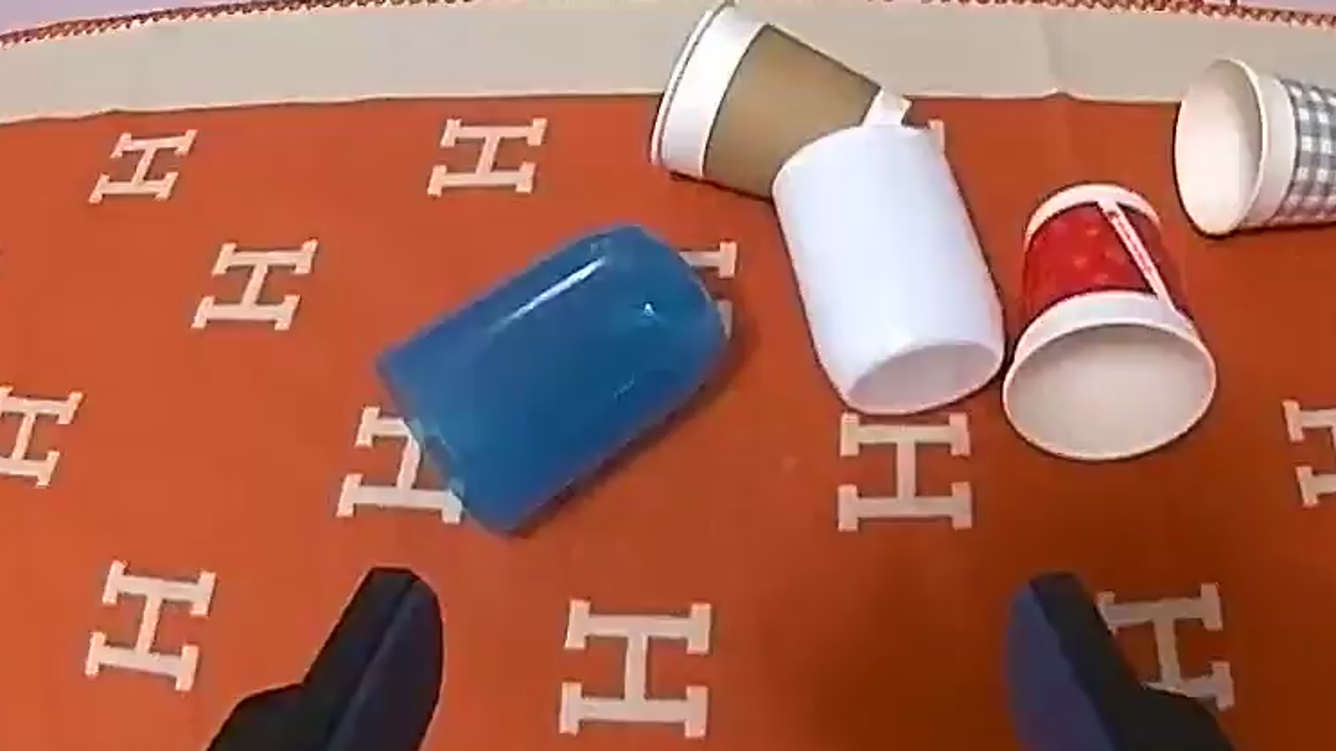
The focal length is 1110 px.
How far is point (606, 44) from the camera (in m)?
0.518
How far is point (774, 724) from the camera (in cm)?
32.8
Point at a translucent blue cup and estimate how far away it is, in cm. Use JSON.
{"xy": [600, 338], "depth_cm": 35.9}
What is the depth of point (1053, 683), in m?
0.105
